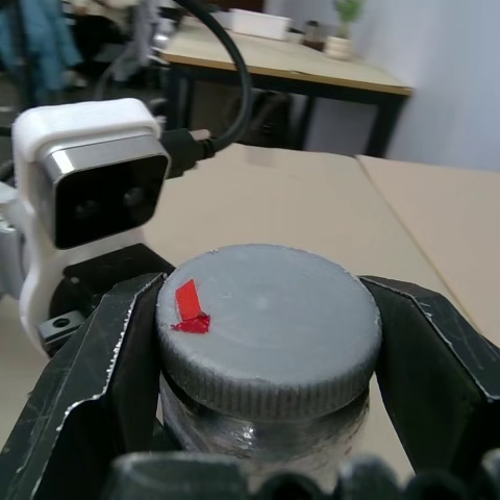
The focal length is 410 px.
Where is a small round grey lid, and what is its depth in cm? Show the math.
Pixel: (288, 351)
Edge pixels: (158, 332), (380, 332)
Span in the image = 380 − 158 = 222 px
Real span ≈ 4.4 cm
Depth = focal length × real span / span in the image = 410 × 4.4 / 222 = 8.1 cm
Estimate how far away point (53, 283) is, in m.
0.152
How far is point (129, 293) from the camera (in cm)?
8.2
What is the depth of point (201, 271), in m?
0.094
